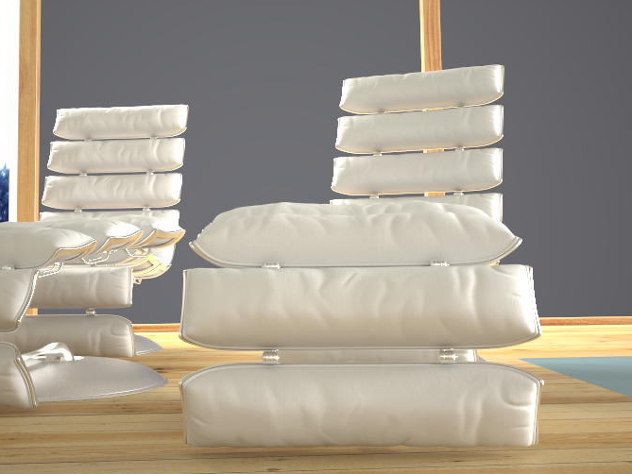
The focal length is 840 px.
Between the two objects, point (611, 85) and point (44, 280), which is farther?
point (611, 85)

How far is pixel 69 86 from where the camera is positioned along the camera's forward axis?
378cm

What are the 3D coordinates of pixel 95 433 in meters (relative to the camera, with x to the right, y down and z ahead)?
(-0.40, 0.36, 1.53)

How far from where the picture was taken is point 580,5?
4054mm

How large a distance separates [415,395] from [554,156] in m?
2.94

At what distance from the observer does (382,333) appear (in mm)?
1323

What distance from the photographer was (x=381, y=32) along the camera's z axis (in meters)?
3.94

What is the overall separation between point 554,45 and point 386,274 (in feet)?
9.98

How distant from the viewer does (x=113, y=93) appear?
12.5 feet

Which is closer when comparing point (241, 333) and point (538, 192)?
point (241, 333)

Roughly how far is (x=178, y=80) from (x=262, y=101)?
402 mm

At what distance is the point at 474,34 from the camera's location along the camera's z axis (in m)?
4.00

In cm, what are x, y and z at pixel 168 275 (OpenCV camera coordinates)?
(-67, 17, 381)

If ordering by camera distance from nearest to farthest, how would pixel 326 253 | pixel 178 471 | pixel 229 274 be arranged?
pixel 178 471 → pixel 229 274 → pixel 326 253

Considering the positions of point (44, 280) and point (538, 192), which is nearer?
point (44, 280)

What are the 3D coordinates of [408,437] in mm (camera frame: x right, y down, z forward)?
(142, 310, 1321)

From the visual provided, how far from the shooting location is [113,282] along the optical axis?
258cm

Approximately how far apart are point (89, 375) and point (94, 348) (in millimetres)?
627

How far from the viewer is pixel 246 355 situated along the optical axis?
2.80 metres

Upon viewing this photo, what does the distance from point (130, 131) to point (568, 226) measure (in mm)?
2077

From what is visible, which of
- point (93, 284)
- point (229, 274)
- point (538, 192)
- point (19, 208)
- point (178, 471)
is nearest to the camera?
point (178, 471)

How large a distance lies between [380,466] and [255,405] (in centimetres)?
21

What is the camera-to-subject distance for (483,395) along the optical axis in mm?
1308
